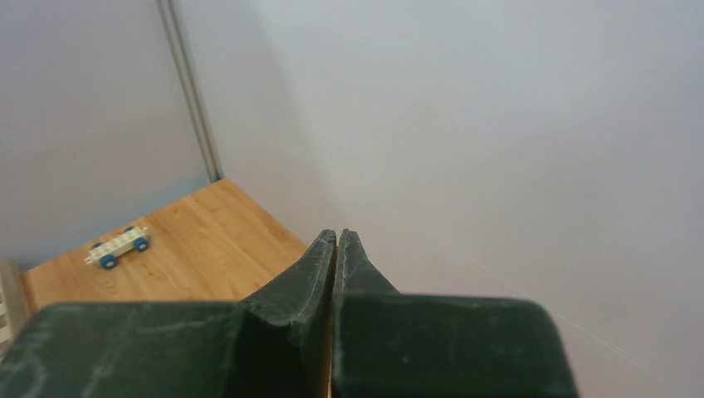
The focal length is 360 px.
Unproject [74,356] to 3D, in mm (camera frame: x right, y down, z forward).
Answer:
(-24, 14, 31)

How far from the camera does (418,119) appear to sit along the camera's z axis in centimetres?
38.7

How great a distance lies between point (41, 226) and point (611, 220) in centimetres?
94.2

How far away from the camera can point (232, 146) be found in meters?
0.807

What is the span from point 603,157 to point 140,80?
0.791m

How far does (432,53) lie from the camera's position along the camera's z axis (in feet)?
1.107

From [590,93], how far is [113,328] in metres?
0.313

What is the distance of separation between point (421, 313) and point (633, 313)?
0.383 m

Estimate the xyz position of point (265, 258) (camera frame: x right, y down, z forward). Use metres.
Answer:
(-0.170, 0.125, 0.729)

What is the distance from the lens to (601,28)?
0.235 m

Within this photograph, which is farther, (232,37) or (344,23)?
(232,37)

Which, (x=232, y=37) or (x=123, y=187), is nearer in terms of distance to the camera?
(x=232, y=37)

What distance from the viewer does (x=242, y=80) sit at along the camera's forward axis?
634 millimetres

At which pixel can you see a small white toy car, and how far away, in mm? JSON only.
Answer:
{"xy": [118, 245], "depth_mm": 712}

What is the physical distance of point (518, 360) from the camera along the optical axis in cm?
3.0

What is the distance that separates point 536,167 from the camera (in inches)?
12.44

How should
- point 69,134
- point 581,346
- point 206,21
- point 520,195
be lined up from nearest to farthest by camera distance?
point 520,195 → point 581,346 → point 206,21 → point 69,134

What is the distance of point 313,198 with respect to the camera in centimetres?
64.2
